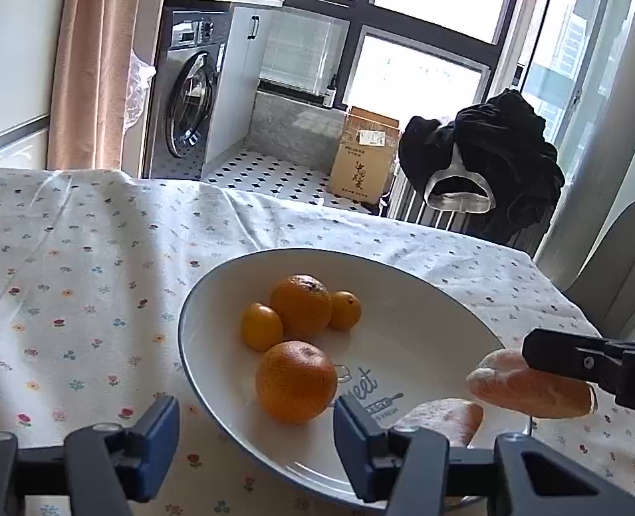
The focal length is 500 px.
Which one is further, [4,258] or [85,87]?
[85,87]

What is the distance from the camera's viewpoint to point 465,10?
241.1 cm

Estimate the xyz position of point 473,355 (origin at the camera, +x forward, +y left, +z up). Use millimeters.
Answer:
(311, -104, -62)

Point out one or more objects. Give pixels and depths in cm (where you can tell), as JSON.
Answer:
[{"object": "white plate", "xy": [431, 338], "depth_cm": 32.9}, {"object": "peeled citrus segment", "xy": [444, 419]}]

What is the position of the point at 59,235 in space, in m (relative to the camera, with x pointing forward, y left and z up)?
(0.345, 0.198, 0.019)

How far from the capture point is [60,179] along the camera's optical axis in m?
0.426

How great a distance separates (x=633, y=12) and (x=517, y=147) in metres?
0.525

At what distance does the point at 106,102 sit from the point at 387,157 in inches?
60.76

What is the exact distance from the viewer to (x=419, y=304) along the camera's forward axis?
34.2cm

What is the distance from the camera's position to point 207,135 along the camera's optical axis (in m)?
2.095

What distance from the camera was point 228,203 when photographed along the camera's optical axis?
0.459 meters

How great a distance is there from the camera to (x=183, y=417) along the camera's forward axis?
0.235m

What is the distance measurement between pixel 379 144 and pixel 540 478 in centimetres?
240.6

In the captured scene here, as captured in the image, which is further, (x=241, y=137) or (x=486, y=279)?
(x=241, y=137)

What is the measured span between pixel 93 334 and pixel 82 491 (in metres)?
0.222

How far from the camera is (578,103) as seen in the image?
4.516 ft

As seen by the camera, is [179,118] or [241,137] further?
[241,137]

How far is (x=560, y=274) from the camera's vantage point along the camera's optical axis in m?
1.288
